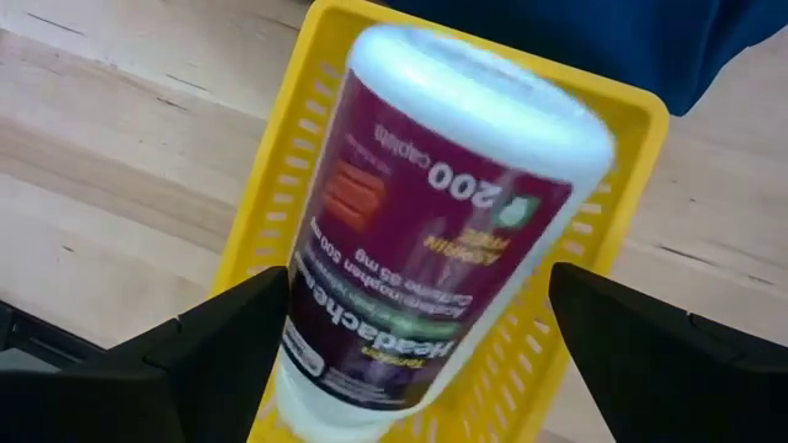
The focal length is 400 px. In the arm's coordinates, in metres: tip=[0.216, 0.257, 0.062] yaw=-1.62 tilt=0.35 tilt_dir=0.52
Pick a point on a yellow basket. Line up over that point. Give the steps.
Yellow basket: at (490, 406)
Spot straight below the gripper: (430, 286)
Gap right in the picture ≈ 0.019 m
Gap up in the picture ≈ -0.058 m
Picture right, in the arm's axes = (cos(yaw), sin(yaw)) = (cos(-1.62), sin(-1.62)) = (-0.049, -0.999)
Picture up, in the arm's axes = (-sin(yaw), cos(yaw)) = (0.999, -0.049)
Move = gap right × picture right + gap up × picture up = 0.019 × (-0.049, -0.999) + (-0.058) × (0.999, -0.049) = (-0.059, -0.016) m
Target = tip + move = (0.216, 0.257) + (-0.059, -0.016) = (0.157, 0.241) m
Distance to move = √((-0.059)² + (-0.016)²) = 0.061 m
Lined up to begin with (within 0.02 m)? 0.061 ≥ 0.02, so no
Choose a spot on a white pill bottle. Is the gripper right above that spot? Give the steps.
White pill bottle: at (466, 160)
Spot straight below the gripper: (430, 286)
Gap right in the picture ≈ 0.009 m
Gap up in the picture ≈ 0.032 m
Picture right, in the arm's axes = (cos(yaw), sin(yaw)) = (cos(-1.62), sin(-1.62)) = (-0.049, -0.999)
Picture up, in the arm's axes = (-sin(yaw), cos(yaw)) = (0.999, -0.049)
Move = gap right × picture right + gap up × picture up = 0.009 × (-0.049, -0.999) + 0.032 × (0.999, -0.049) = (0.032, -0.011) m
Target = tip + move = (0.216, 0.257) + (0.032, -0.011) = (0.248, 0.246) m
Distance to move = √(0.032² + (-0.011)²) = 0.034 m
Lined up (within 0.02 m)? 0.034 ≥ 0.02, so no
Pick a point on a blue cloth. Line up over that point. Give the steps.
Blue cloth: at (655, 43)
Spot straight below the gripper: (430, 286)
Gap right in the picture ≈ 0.071 m
Gap up in the picture ≈ 0.077 m
Picture right, in the arm's axes = (cos(yaw), sin(yaw)) = (cos(-1.62), sin(-1.62)) = (-0.049, -0.999)
Picture up, in the arm's axes = (-sin(yaw), cos(yaw)) = (0.999, -0.049)
Move = gap right × picture right + gap up × picture up = 0.071 × (-0.049, -0.999) + 0.077 × (0.999, -0.049) = (0.073, -0.075) m
Target = tip + move = (0.216, 0.257) + (0.073, -0.075) = (0.289, 0.182) m
Distance to move = √(0.073² + (-0.075)²) = 0.105 m
Lined up to begin with (within 0.02 m)? 0.105 ≥ 0.02, so no
